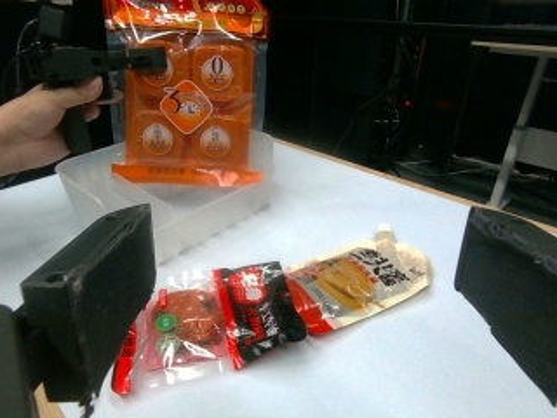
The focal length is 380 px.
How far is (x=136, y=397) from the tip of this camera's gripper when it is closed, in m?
0.24

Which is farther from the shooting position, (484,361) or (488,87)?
(488,87)

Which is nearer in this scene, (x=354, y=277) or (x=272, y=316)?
(x=272, y=316)

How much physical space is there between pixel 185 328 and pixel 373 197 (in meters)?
0.34

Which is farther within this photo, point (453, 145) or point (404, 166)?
point (404, 166)

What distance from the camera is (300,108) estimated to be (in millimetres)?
1754

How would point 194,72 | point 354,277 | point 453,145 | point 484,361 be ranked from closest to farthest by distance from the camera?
point 484,361 < point 354,277 < point 194,72 < point 453,145

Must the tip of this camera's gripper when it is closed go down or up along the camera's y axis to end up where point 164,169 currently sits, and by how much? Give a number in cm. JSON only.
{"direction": "up", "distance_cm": 5.4}

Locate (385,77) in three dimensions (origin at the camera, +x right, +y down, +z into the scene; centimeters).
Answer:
(51.4, -63.3, 183.3)

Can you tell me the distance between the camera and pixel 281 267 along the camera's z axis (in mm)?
371

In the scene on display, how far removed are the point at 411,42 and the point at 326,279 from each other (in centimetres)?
195.3

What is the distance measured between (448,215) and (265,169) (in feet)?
0.81

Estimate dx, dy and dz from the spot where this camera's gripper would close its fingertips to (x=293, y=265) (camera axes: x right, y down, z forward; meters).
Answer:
(0.010, 0.053, 0.285)

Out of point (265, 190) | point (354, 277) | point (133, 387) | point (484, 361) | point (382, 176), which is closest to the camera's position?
point (133, 387)

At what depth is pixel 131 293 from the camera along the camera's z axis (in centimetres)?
8.1

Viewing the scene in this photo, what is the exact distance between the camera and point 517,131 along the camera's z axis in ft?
5.12

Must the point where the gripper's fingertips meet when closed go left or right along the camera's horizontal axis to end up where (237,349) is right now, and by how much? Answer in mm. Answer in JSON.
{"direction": "left", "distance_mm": 38}

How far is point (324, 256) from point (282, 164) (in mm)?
259

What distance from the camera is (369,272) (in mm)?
375

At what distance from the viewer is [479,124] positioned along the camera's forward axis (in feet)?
6.40

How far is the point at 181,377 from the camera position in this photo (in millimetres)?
289

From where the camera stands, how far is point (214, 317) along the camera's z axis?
0.32 metres

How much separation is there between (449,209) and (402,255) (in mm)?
152

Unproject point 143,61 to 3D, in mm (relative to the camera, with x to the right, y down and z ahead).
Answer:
(-147, -160, 406)

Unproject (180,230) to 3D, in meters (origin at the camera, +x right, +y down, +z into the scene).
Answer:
(-0.105, 0.023, 0.400)

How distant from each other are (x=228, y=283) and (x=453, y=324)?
0.21 metres

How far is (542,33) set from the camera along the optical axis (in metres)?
0.96
